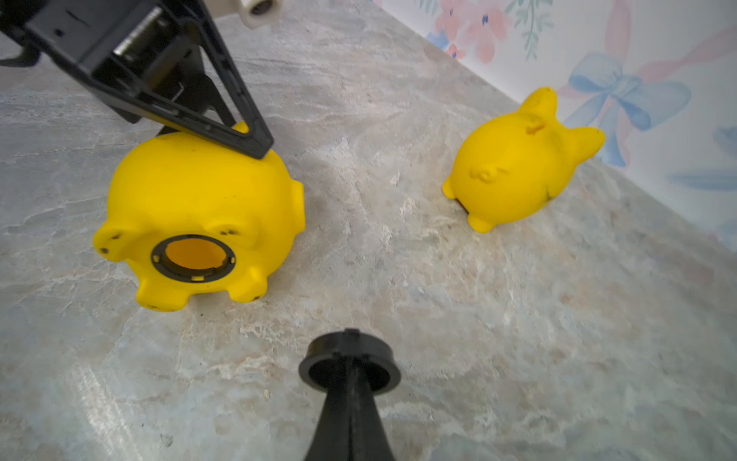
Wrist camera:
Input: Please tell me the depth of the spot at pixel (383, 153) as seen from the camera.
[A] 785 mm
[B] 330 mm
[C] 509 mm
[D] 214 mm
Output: [B] 330 mm
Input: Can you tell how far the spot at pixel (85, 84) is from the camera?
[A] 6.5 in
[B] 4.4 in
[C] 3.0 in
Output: [B] 4.4 in
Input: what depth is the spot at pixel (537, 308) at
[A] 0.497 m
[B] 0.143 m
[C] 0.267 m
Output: [C] 0.267 m
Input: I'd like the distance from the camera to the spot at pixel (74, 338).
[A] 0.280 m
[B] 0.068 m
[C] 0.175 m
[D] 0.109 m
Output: [C] 0.175 m
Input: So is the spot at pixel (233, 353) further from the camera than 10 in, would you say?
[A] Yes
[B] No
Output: [B] No
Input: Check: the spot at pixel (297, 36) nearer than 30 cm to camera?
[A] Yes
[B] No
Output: [B] No
